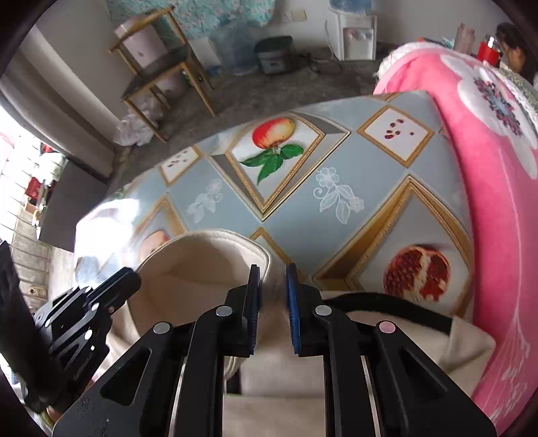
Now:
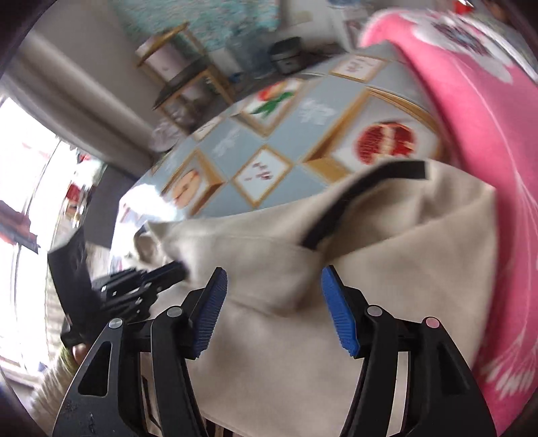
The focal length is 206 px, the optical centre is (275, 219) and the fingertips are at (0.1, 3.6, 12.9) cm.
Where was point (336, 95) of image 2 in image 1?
[367, 176]
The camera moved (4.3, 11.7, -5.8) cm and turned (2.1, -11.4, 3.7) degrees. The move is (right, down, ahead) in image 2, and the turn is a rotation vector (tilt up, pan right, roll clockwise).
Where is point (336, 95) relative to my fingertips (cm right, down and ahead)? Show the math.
Match in image 1: (367, 176)
Lens distortion: large, but it mostly cancels out here
Corrected for the turn = (367, 176) rotated by (-2.1, 11.4, -3.7) degrees = (417, 171)
Disparity in x = 417 - 336 = 81 px
Pixels from centre = 417 - 275 = 142 px
Depth = (focal length × move right - pixels from centre × move ahead) / disparity = (206 × 4.3 - 142 × (-5.8)) / 81 = (885.8 - (-823.6)) / 81 = 1709.4 / 81 = 21.1 cm
Right of the camera ≈ 7.5 cm
Down from the camera ≈ -15.2 cm
From the fingertips = (right, down, depth) - fingertips = (7.5, -15.2, 21.1) - (0.1, 3.6, 12.9) = (7.4, -18.8, 8.2) cm
Between the fingers? no
